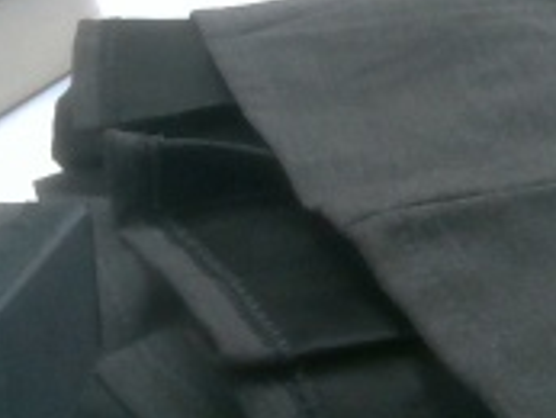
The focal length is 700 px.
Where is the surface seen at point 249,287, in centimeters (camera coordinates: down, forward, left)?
(1.7, 15.0, 0.6)

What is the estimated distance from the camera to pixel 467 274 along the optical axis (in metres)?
0.145

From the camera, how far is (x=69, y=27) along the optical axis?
456 millimetres

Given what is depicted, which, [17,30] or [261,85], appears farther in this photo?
[17,30]

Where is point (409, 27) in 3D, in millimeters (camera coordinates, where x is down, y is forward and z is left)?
(-56, 215, -41)

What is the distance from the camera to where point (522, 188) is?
6.35 inches

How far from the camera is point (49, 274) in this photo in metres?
0.080

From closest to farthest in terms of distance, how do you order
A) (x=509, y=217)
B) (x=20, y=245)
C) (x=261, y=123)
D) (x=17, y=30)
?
(x=20, y=245) < (x=509, y=217) < (x=261, y=123) < (x=17, y=30)

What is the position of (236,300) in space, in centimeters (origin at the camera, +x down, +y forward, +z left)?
(1.9, 14.4, 0.8)

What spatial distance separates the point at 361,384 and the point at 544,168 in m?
0.076

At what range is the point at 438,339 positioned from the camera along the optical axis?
0.134 metres

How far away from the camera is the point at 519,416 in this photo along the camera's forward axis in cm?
12.7

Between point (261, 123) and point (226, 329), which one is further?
point (261, 123)

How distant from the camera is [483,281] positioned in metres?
0.145

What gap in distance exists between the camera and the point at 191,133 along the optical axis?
0.209 m

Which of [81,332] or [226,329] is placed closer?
[81,332]

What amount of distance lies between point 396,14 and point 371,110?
4.7 centimetres

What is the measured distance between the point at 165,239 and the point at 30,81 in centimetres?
31.9

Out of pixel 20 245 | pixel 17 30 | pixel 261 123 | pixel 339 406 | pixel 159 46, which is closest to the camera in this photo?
pixel 20 245

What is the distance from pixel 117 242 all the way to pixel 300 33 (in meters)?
0.086

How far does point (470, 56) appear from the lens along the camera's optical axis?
8.02 inches

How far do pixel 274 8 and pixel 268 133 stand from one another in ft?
0.216

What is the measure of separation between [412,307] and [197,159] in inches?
2.88
